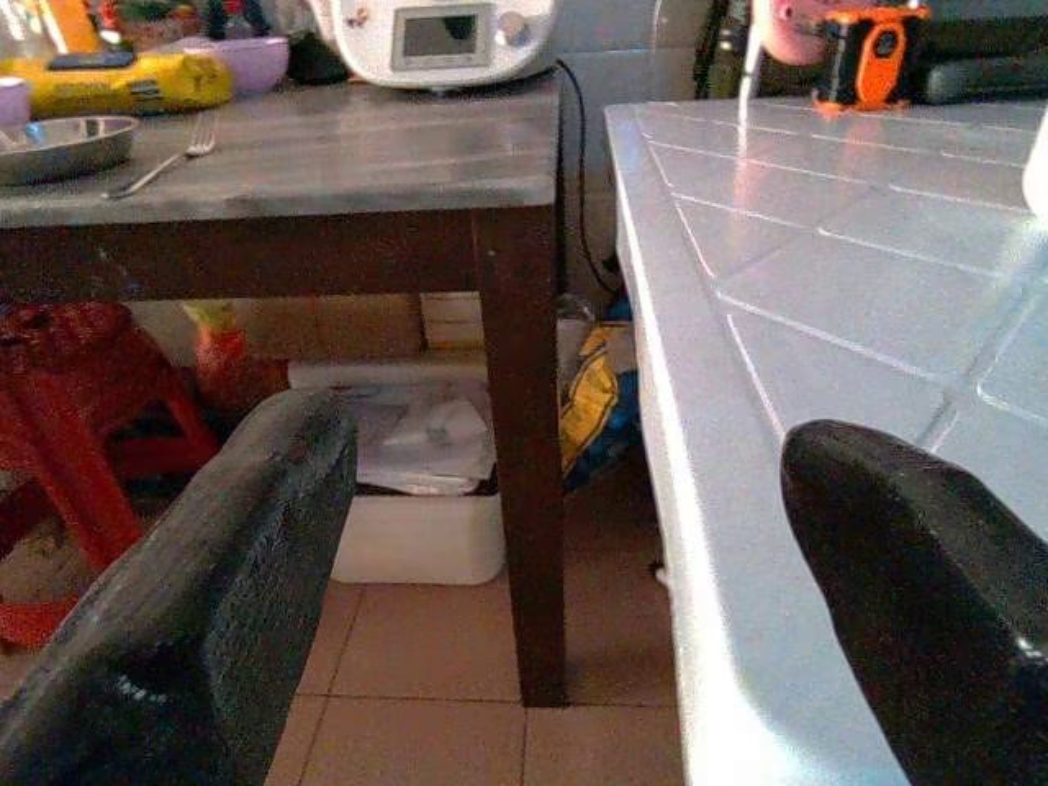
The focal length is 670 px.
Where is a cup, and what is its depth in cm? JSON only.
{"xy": [12, 89], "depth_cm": 62.9}
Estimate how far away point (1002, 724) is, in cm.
6.1
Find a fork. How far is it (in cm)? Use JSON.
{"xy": [202, 143], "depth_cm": 65.8}
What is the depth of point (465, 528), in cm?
97.2
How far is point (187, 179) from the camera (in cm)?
54.1
